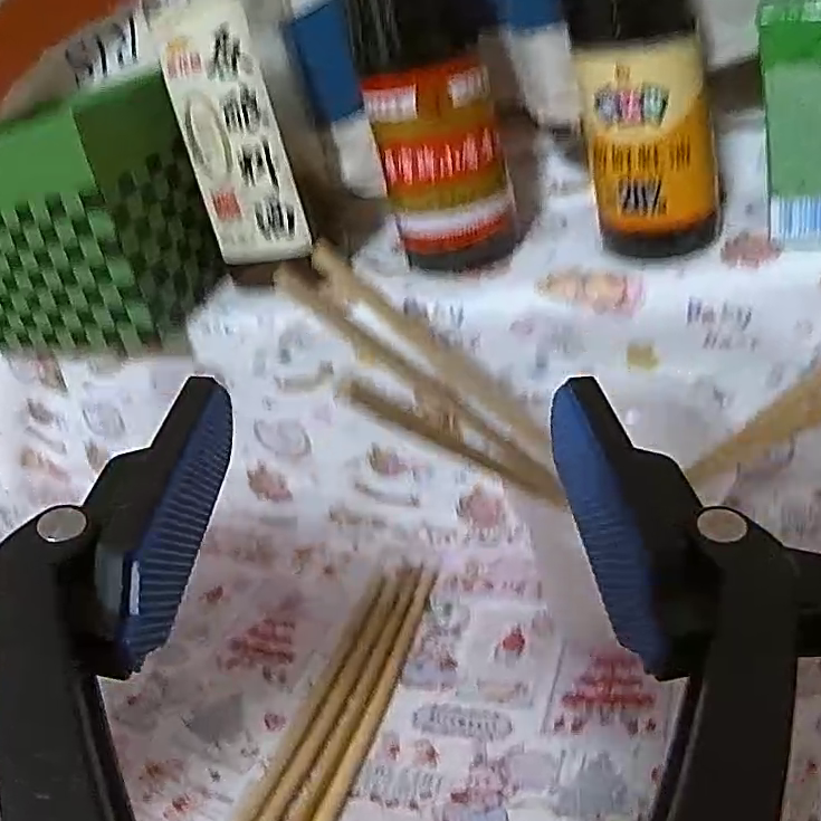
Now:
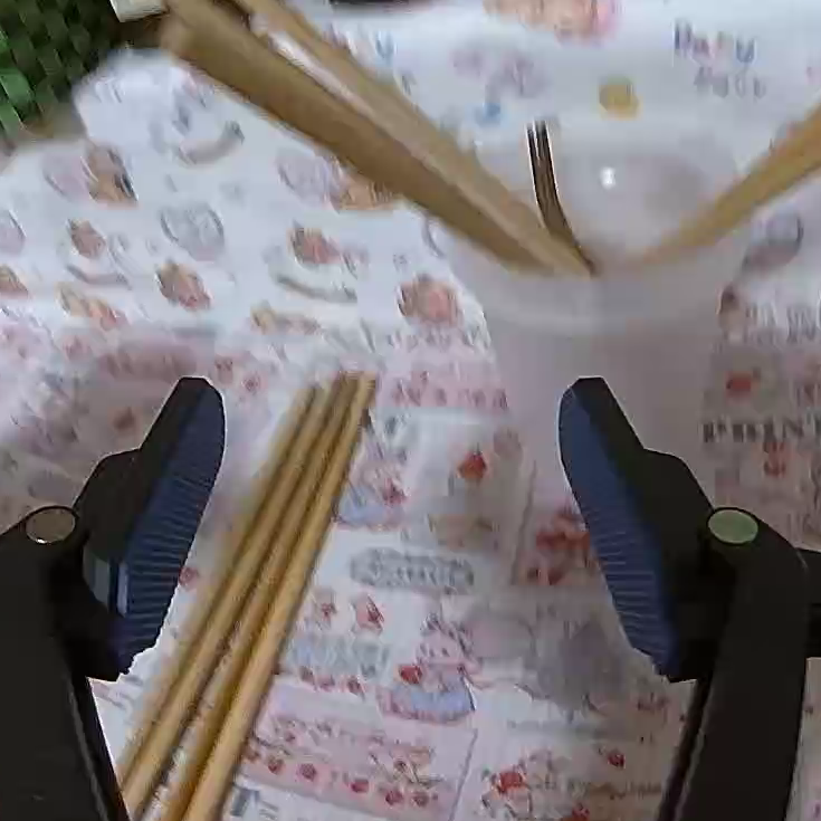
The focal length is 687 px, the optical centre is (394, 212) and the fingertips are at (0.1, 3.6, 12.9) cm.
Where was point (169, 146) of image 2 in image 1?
[269, 374]
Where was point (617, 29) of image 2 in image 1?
[642, 304]
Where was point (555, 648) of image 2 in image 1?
[574, 777]
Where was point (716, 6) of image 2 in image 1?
[722, 283]
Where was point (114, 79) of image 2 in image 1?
[223, 315]
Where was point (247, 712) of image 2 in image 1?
out of view
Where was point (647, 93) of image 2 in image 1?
[665, 352]
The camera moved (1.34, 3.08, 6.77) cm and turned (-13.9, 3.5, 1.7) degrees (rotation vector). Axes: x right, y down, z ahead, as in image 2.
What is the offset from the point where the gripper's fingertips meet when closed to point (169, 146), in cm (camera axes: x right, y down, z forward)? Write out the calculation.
Match in image 1: (269, 374)
Lens distortion: too large to triangulate
Depth by eye ≈ 29.6 cm
Right of the camera ≈ -10.1 cm
Down from the camera ≈ -3.0 cm
From the fingertips = (right, down, depth) - fingertips = (-10.1, -3.0, 29.6) - (0.1, 3.6, 12.9) = (-10.2, -6.6, 16.7) cm
Is that point where the fingertips would close? no
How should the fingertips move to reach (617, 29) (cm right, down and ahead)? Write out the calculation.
Match in image 1: (642, 304)
Lens distortion: too large to triangulate
Depth by eye ≈ 22.4 cm
Right of the camera ≈ 7.8 cm
Down from the camera ≈ -6.4 cm
From the fingertips = (right, down, depth) - fingertips = (7.8, -6.4, 22.4) - (0.1, 3.6, 12.9) = (7.7, -10.0, 9.5) cm
Is that point where the fingertips would close? no
